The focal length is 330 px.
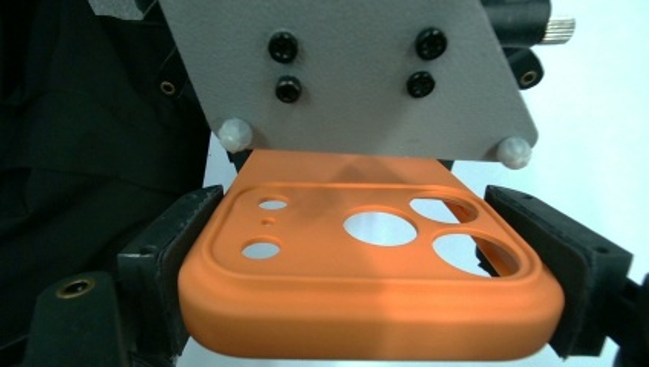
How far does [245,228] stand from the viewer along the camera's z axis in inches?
2.78

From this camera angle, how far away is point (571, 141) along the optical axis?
0.834 ft

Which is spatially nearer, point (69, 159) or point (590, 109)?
point (69, 159)

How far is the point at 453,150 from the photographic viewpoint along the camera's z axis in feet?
0.225

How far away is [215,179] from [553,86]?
0.272 metres

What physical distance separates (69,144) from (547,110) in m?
0.355

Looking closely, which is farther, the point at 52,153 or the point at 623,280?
the point at 52,153

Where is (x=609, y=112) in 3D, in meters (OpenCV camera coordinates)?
(0.227, -0.056, 0.262)

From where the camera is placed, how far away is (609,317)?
0.059 metres

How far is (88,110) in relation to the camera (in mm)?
239

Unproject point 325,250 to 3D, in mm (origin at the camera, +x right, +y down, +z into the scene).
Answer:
(0, 13, 65)

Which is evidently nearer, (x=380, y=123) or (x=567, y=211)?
(x=380, y=123)

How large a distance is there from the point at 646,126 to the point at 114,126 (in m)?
0.412

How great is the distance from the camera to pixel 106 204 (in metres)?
0.246

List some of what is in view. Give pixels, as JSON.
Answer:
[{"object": "orange phone case", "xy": [368, 276]}]

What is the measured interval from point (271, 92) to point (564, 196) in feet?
0.856

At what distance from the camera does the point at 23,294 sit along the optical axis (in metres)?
0.230

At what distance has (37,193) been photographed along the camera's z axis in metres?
0.220
